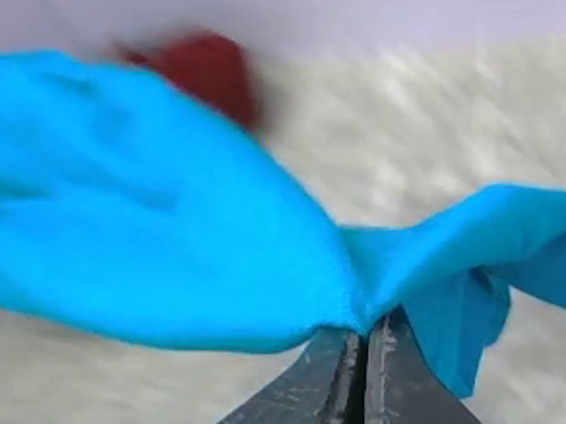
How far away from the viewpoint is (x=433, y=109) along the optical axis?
0.787 m

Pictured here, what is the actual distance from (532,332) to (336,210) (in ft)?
0.830

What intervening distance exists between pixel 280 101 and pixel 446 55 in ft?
0.688

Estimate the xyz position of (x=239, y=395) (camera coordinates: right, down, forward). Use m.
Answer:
(-0.038, 0.166, 0.696)

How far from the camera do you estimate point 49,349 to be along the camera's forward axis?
0.859m

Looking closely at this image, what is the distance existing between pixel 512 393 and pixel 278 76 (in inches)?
20.71

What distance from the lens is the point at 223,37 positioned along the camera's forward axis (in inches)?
34.92

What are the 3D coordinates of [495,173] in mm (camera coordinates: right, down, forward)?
(200, -37, 698)

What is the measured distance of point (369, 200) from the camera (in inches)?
29.77

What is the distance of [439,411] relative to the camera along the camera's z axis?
0.087 m

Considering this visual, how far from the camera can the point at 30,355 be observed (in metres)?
0.869

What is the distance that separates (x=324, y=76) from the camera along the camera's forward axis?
0.907 meters

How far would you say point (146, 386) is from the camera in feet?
2.491

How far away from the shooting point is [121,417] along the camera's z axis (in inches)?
29.58

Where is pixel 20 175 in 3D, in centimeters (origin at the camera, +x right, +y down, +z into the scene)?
(-7.6, -1.1, 23.6)
